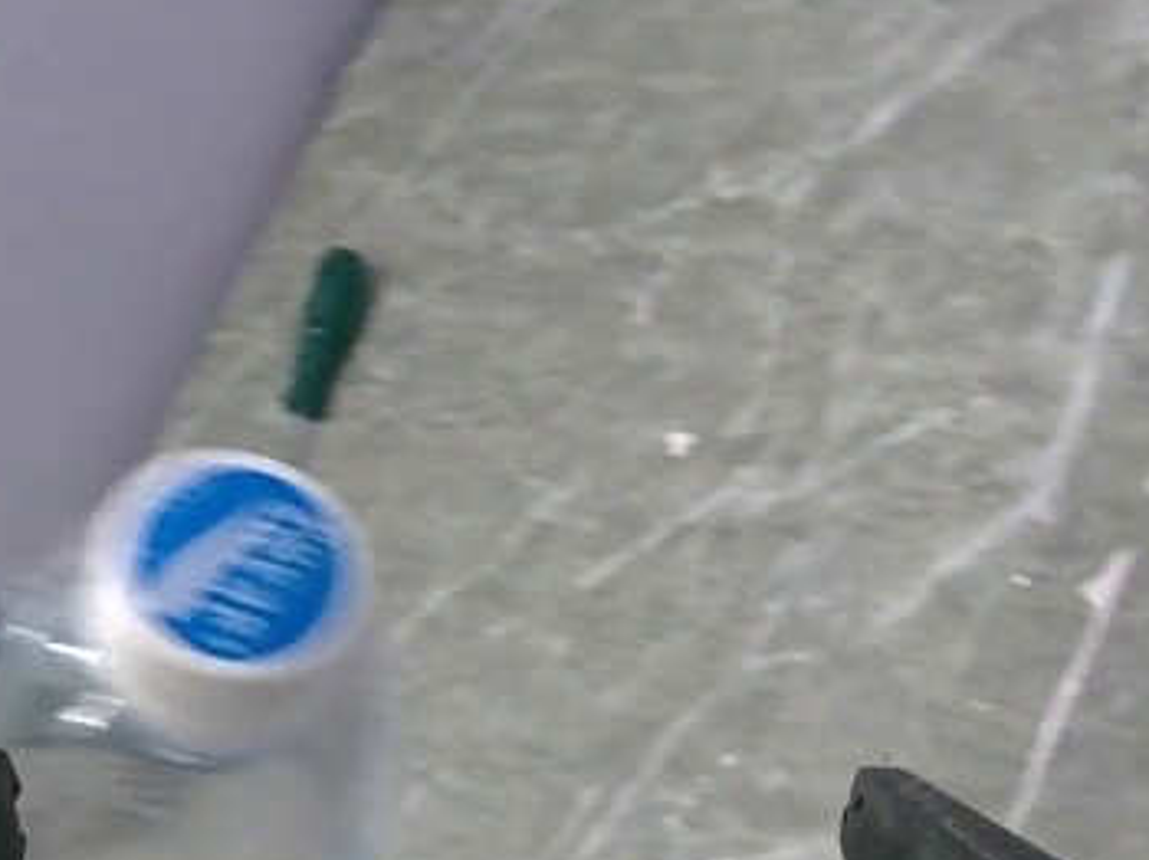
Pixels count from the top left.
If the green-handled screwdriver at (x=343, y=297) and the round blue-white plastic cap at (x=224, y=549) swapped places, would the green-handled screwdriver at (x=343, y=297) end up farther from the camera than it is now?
no
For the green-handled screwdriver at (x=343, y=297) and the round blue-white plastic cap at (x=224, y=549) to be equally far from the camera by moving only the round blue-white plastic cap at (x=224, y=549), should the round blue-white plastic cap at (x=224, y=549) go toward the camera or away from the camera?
away from the camera
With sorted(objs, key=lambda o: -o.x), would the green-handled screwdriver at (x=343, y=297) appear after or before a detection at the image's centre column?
after
